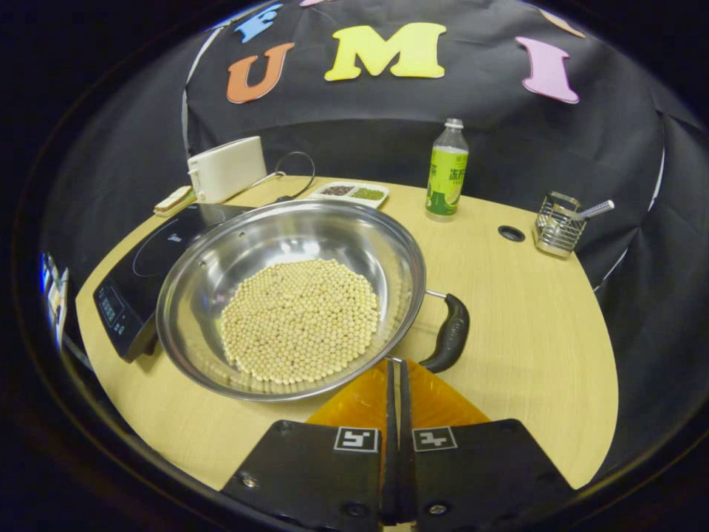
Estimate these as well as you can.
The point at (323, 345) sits 0.21 meters from the camera.
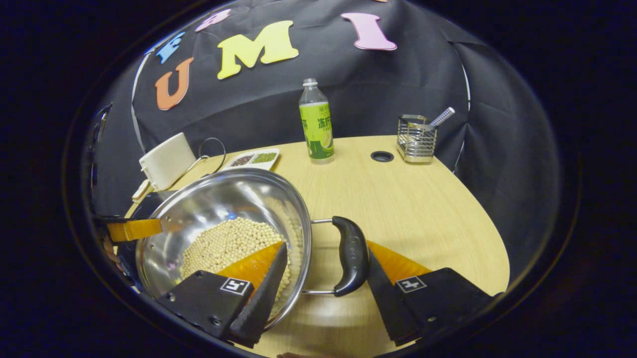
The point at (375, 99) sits 0.50 meters from the camera.
